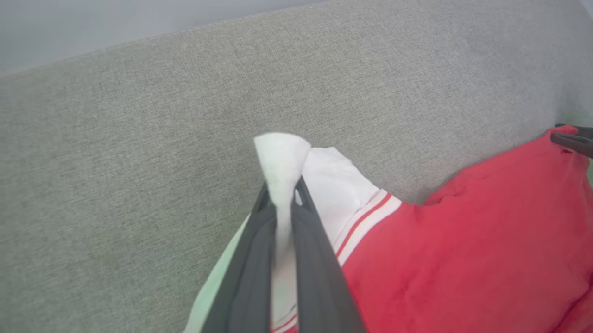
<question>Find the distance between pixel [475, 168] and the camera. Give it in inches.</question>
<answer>8.2 in.</answer>
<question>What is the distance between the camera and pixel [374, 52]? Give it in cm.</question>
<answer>22.1 cm.</answer>
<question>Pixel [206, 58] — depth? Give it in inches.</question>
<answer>7.3 in.</answer>
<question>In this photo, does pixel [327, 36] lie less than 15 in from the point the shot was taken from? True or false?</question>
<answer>True.</answer>
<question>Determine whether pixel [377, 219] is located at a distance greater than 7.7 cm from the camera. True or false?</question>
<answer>True.</answer>
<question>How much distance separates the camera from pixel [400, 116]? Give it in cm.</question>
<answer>20.6 cm.</answer>
